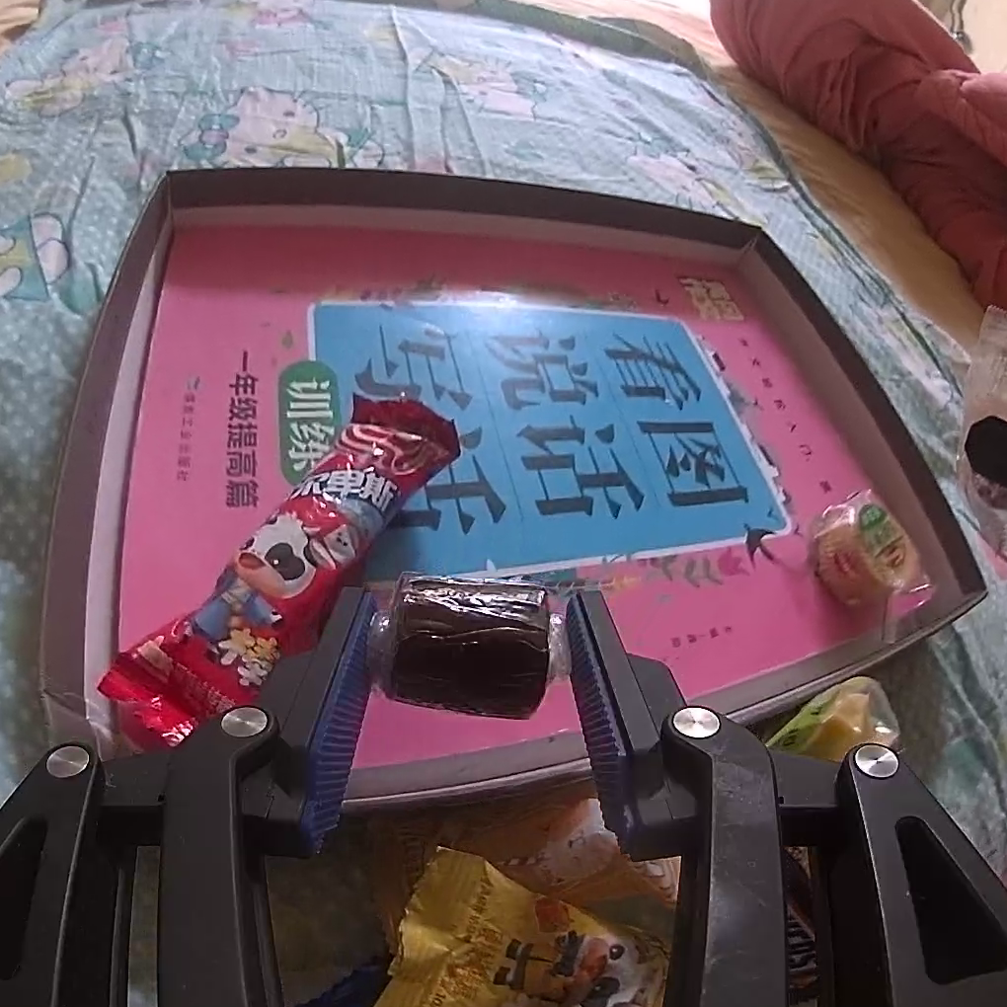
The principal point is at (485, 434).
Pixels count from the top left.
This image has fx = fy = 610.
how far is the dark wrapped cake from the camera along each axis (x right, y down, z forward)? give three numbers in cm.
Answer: (-0.2, 3.3, 10.0)
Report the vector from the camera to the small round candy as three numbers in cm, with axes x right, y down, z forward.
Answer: (13.1, 3.7, 17.7)
